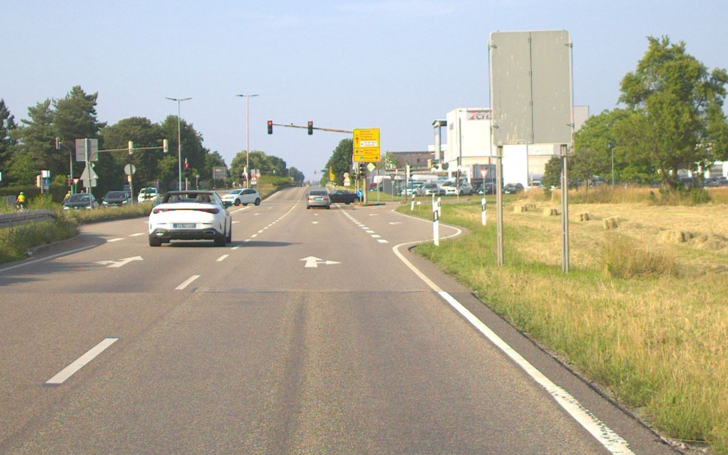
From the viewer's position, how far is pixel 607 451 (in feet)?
33.9

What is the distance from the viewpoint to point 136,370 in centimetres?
1434

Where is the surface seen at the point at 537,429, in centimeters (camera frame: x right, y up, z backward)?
(108, -125, -1117)

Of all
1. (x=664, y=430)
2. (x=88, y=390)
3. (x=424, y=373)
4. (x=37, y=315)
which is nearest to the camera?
(x=664, y=430)

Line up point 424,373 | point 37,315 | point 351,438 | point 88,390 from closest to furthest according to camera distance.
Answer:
1. point 351,438
2. point 88,390
3. point 424,373
4. point 37,315

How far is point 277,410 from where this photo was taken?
1207cm

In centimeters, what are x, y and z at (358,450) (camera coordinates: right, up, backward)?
(-3, -127, -1033)

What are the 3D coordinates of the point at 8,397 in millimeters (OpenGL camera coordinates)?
(-2495, -1184, -12551)

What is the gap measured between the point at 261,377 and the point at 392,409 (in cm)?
222

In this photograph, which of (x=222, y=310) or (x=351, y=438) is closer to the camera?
(x=351, y=438)

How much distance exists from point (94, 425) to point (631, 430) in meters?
3.35

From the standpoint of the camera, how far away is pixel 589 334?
1738 cm

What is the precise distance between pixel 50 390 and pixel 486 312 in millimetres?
8708

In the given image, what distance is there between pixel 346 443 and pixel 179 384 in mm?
3263

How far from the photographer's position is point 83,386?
13414mm

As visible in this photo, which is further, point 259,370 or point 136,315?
point 136,315

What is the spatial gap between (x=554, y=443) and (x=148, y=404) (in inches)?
124

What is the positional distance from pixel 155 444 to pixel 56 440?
619 mm

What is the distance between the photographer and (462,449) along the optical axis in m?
10.4

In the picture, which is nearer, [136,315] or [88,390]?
[88,390]

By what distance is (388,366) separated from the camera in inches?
589

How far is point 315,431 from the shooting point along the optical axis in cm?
1104

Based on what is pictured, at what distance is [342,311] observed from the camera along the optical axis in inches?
833
